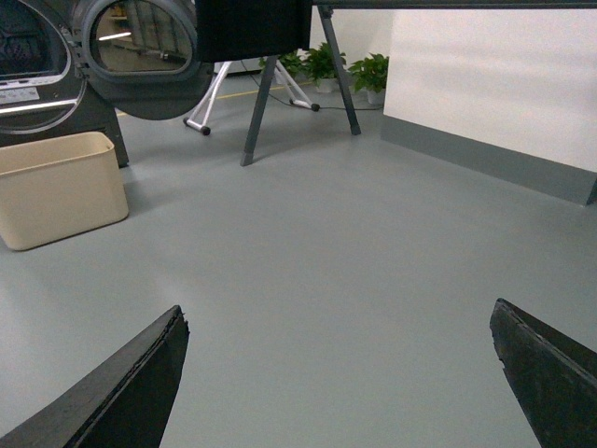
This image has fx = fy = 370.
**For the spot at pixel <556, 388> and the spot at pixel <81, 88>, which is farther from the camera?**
spot at pixel <81, 88>

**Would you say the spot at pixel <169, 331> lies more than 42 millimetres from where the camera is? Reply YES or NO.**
YES.

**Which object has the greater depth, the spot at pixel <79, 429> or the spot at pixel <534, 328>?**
spot at pixel <534, 328>

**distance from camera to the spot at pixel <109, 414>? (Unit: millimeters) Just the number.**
67

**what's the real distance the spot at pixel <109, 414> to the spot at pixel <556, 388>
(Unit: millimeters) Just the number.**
89

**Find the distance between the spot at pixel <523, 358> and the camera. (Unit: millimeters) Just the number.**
86

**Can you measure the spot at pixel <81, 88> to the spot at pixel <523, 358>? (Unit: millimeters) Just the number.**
1612

